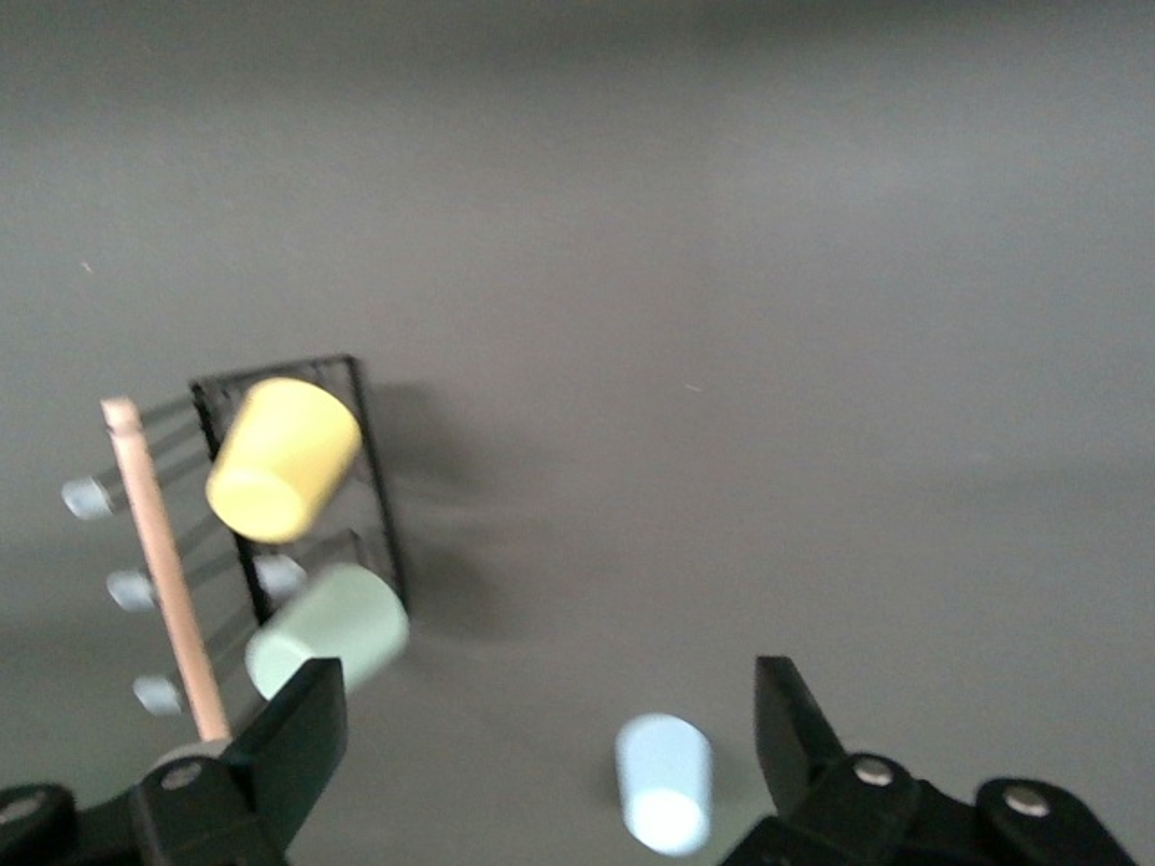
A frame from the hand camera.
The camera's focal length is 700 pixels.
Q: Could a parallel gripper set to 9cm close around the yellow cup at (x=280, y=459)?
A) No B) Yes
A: B)
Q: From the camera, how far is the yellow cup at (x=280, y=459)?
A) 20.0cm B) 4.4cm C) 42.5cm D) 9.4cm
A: C)
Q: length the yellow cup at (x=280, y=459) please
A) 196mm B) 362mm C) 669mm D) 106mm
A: D)
